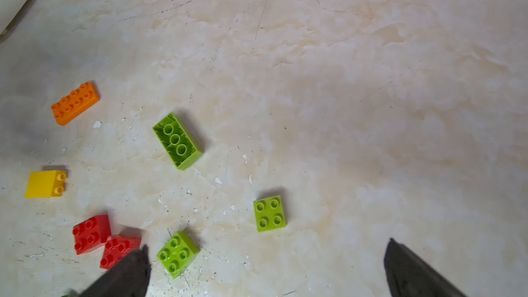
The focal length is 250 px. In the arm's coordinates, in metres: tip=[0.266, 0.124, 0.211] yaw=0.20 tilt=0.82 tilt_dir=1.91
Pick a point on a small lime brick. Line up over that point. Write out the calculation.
Small lime brick: pixel (268, 213)
Going straight down, the gripper lands at: (292, 230)
Offset right in the image ≈ -0.025 m
Offset up in the image ≈ 0.016 m
Image right, in the arm's axes = (cos(yaw), sin(yaw)) = (cos(0.20), sin(0.20)) = (0.980, 0.199)
Image up, in the arm's axes = (-sin(yaw), cos(yaw)) = (-0.199, 0.980)
Move = offset right × image right + offset up × image up = -0.025 × (0.980, 0.199) + 0.016 × (-0.199, 0.980) = (-0.028, 0.011) m
Target = tip + move = (0.266, 0.124) + (-0.028, 0.011) = (0.238, 0.135) m
Distance to move = √((-0.028)² + 0.011²) = 0.030 m
Already lined up (within 0.02 m)? 0.030 ≥ 0.02, so no
